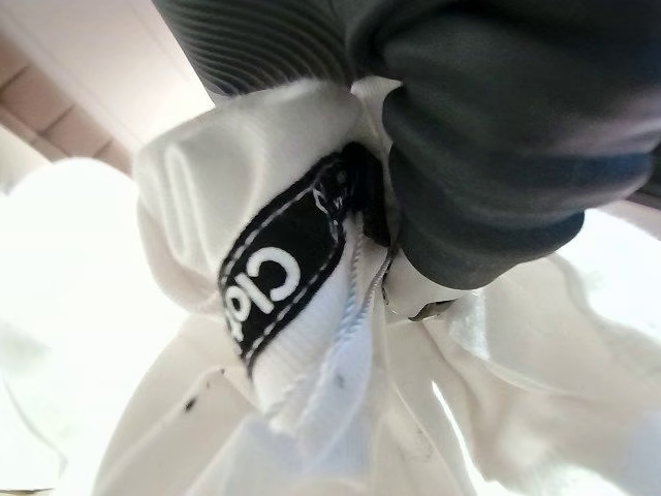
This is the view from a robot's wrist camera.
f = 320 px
- In this image, which is closer: point (407, 98) or point (390, 288)?
(1) point (407, 98) (2) point (390, 288)
- 1
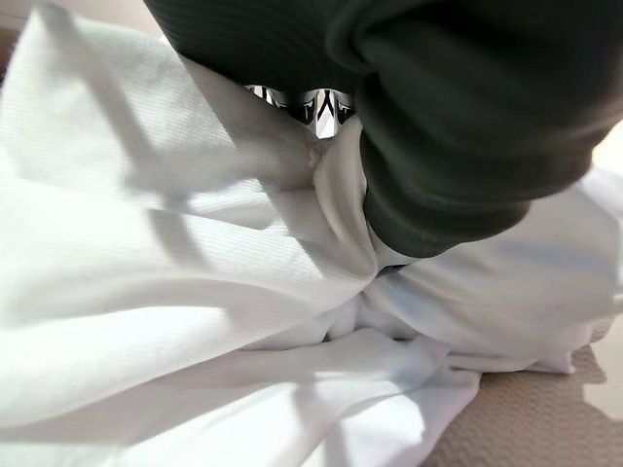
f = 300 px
- In this image, which is closer: point (21, 429) or point (579, 328)?
(1) point (579, 328) (2) point (21, 429)
- 2
